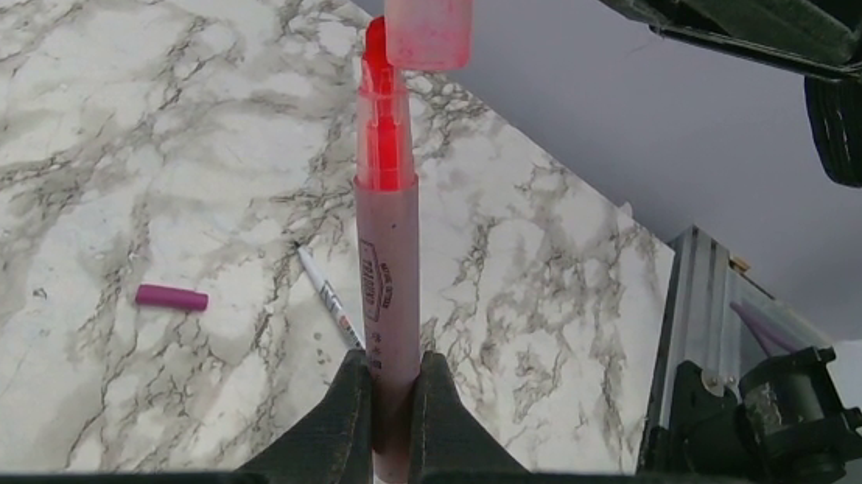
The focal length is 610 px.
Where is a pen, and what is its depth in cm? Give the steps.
Location: (385, 164)
Edges: (359, 251), (417, 250)
Size in the image = √((417 - 359)² + (251 - 250)²) = 58 px
Physical size ≈ 1.0 cm
Distance from the camera = focal length · physical size / size in the image = 610 · 1.0 / 58 = 10.5 cm
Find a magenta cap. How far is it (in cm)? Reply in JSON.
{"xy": [156, 296], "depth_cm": 37.1}
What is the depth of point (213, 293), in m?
0.400
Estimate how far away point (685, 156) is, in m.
0.682
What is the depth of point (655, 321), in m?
0.616
